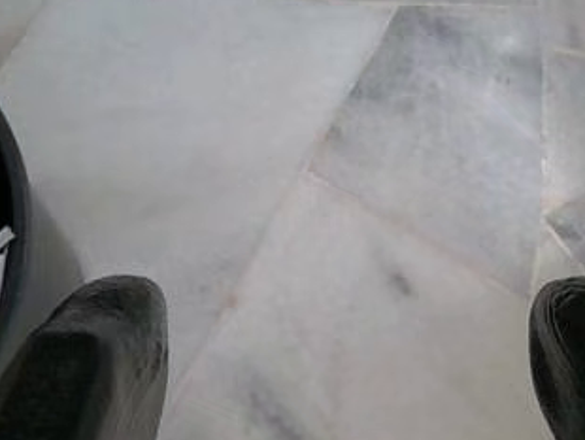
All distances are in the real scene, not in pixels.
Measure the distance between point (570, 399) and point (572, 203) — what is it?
0.69 metres

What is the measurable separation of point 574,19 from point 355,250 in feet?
1.03

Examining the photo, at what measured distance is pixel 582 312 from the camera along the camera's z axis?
3.51 inches

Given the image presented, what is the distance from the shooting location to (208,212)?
707mm

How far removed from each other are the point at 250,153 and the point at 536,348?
634mm

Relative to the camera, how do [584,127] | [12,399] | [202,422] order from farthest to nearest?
[584,127] → [202,422] → [12,399]

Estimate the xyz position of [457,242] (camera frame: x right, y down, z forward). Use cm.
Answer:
(14.8, 2.2, 71.6)

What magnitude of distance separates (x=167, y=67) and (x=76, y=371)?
0.70m

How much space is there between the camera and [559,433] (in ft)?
0.31

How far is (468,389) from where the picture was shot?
67.9cm

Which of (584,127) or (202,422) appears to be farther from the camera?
(584,127)

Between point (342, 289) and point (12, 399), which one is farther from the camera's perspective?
point (342, 289)

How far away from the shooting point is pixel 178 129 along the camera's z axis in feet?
2.38

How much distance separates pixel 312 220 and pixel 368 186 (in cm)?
6.2

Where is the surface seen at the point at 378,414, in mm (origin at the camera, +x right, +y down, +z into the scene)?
(74, 170, 667)

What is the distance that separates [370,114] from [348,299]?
0.583ft

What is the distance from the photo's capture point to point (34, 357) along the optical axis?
0.220 feet

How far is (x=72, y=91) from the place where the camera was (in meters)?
0.73

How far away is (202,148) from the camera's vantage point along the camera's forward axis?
72.3 centimetres

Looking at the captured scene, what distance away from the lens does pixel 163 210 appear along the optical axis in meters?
0.70

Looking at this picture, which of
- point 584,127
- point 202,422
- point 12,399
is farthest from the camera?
point 584,127

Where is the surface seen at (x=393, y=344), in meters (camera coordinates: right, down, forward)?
(0.088, 0.111, 0.685)

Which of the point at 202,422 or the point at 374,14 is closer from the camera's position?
the point at 202,422
